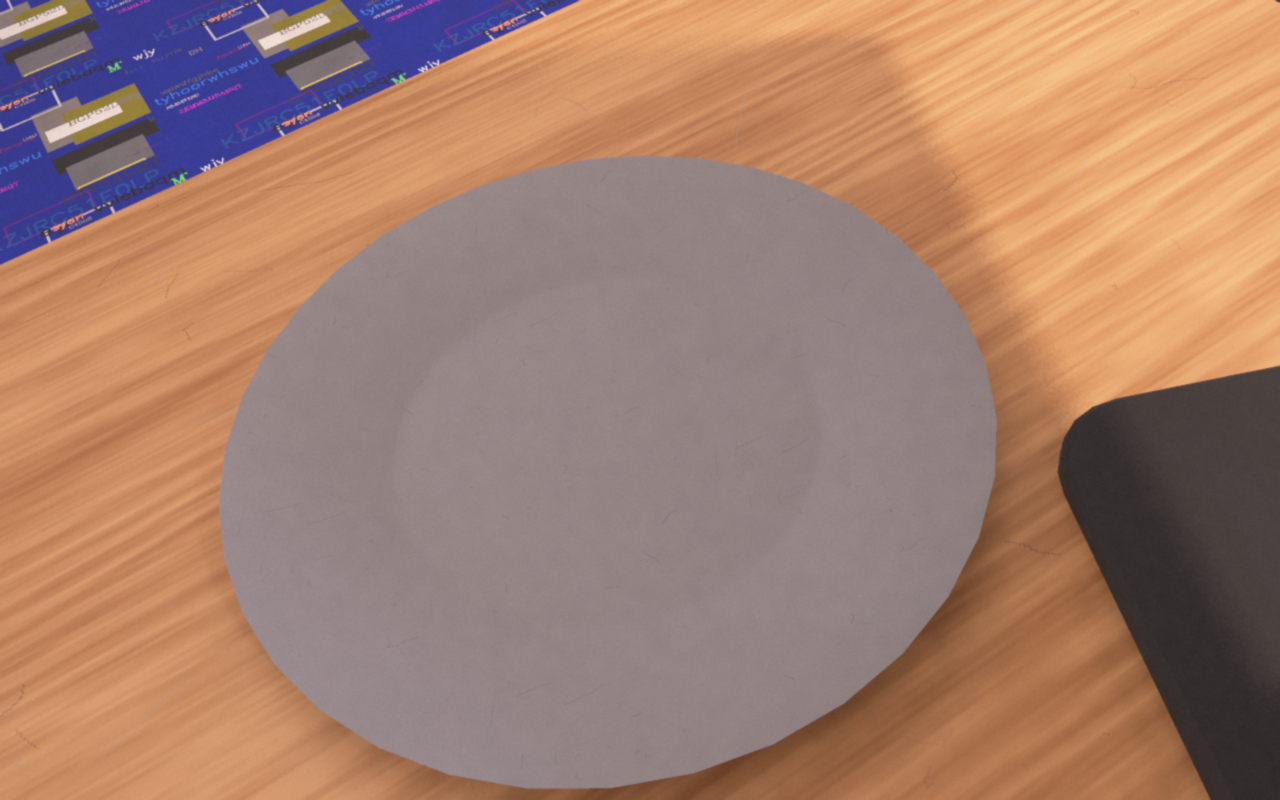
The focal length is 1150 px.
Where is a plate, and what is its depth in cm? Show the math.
Position in the image: (608, 472)
Endpoints: (223, 542), (993, 402)
Span in pixels = sqrt((993 - 223)^2 + (542 - 402)^2) = 783 px
Real span ≈ 23.3 cm
Depth = focal length * real span / span in pixels = 1150 * 23.3 / 783 = 34.2 cm
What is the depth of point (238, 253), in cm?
45.0
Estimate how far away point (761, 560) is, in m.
0.333
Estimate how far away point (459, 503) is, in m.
0.359
